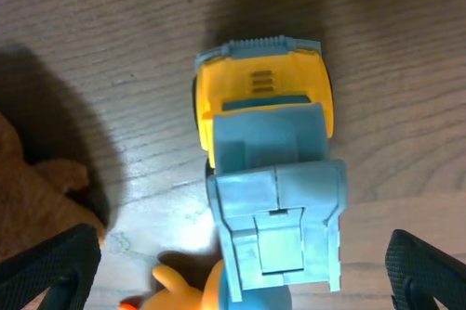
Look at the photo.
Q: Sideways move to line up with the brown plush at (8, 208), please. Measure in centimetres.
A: left by 10.4 centimetres
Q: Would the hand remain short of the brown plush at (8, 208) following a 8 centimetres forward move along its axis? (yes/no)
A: no
